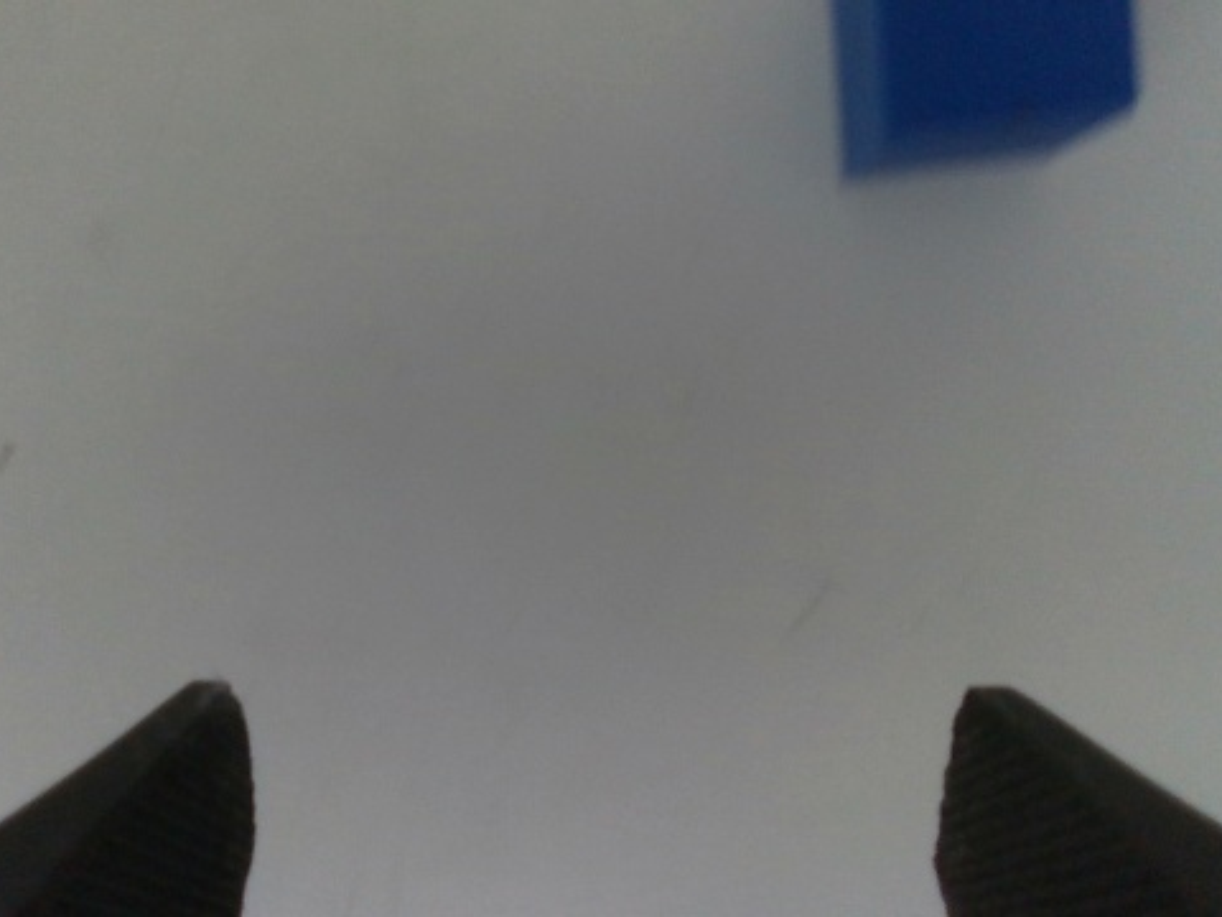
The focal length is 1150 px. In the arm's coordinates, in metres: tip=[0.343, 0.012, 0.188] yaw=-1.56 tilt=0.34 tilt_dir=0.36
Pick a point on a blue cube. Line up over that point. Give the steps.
Blue cube: pixel (978, 77)
Going straight down, the gripper lands at: (647, 558)
Offset right in the picture ≈ 0.066 m
Offset up in the picture ≈ 0.103 m
Picture right, in the arm's axes = (cos(yaw), sin(yaw)) = (cos(-1.56), sin(-1.56)) = (0.011, -1.000)
Picture up, in the arm's axes = (-sin(yaw), cos(yaw)) = (1.000, 0.011)
Move = offset right · picture right + offset up · picture up = 0.066 · (0.011, -1.000) + 0.103 · (1.000, 0.011) = (0.104, -0.065) m
Target = tip + move = (0.343, 0.012) + (0.104, -0.065) = (0.447, -0.053) m
Distance to move = √(0.104² + (-0.065)²) = 0.123 m
Lined up before moving (within 0.02 m)? 0.123 ≥ 0.02, so no
